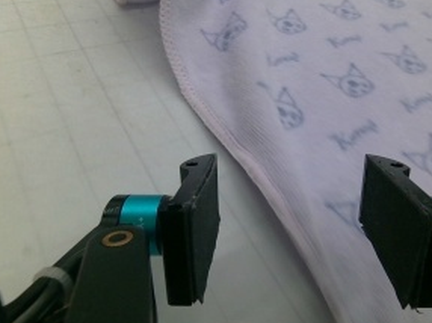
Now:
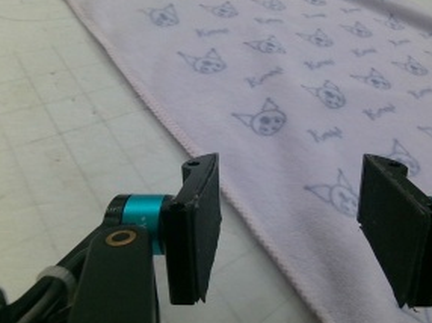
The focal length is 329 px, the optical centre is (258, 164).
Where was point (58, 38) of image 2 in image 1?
out of view
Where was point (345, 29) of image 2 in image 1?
[375, 2]
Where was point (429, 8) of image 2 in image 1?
out of view
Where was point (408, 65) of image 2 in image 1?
out of view
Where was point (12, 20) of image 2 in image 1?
out of view
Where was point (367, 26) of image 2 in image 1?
out of view
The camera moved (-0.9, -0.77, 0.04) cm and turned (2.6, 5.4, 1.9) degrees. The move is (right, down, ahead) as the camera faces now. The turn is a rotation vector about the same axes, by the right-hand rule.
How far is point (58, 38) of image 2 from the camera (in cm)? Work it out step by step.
In image 1: out of view, so can't triangulate
Estimated depth ≈ 20.0 cm
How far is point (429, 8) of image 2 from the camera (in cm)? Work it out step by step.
In image 1: out of view, so can't triangulate
Estimated depth ≈ 38.6 cm
